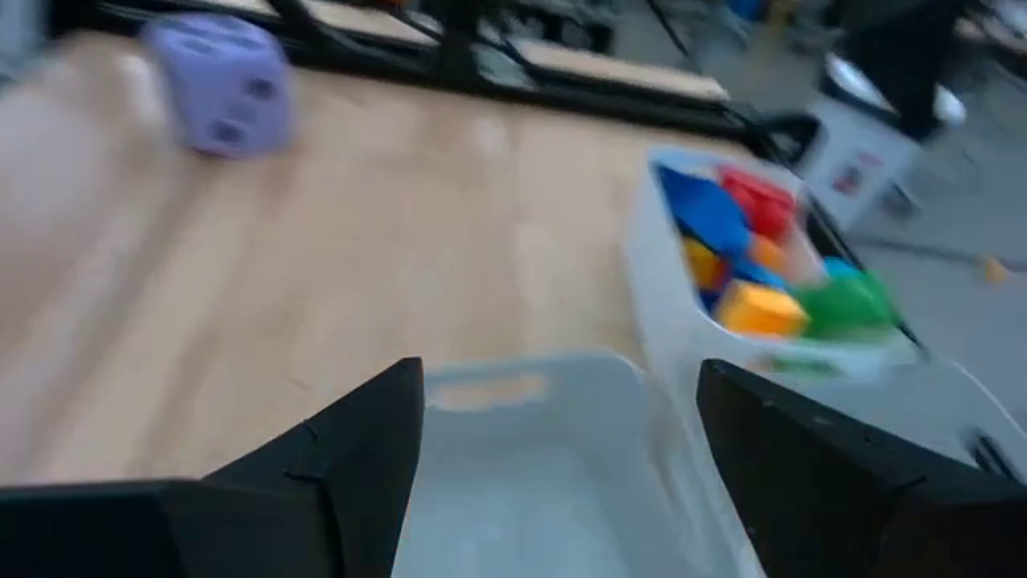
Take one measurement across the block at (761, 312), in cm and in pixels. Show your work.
Physical span ≈ 2.6 cm
Opposite edges: (756, 334), (768, 289)
Apparent span = √((768 - 756)² + (334 - 289)²) = 47 px
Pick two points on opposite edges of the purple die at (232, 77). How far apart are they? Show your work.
Physical span ≈ 9.0 cm
Opposite edges: (170, 103), (284, 57)
Apparent span = √((284 - 170)² + (103 - 57)²) = 123 px
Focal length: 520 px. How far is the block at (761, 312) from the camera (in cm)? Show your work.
Distance from the camera = focal length · physical span / apparent span = 520 · 2.6 / 47 = 28.8 cm
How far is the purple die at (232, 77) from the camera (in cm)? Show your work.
Distance from the camera = focal length · physical span / apparent span = 520 · 9.0 / 123 = 38.0 cm
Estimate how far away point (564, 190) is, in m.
0.48
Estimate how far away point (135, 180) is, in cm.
37.3
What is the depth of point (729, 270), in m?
0.33
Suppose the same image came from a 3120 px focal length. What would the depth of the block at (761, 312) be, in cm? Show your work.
Distance from the camera = focal length · physical span / apparent span = 3120 · 2.6 / 47 = 172.6 cm
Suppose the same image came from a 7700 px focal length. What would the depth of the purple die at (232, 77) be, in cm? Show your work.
Distance from the camera = focal length · physical span / apparent span = 7700 · 9.0 / 123 = 563.4 cm
